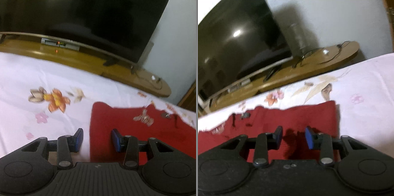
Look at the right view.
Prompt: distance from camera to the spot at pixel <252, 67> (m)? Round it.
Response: 0.77 m

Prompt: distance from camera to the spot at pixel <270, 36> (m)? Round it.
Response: 0.63 m

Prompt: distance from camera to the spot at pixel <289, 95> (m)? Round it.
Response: 0.29 m

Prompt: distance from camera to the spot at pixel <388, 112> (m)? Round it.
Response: 0.14 m

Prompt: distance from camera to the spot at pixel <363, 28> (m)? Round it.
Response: 0.75 m

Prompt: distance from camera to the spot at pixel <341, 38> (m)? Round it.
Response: 0.85 m

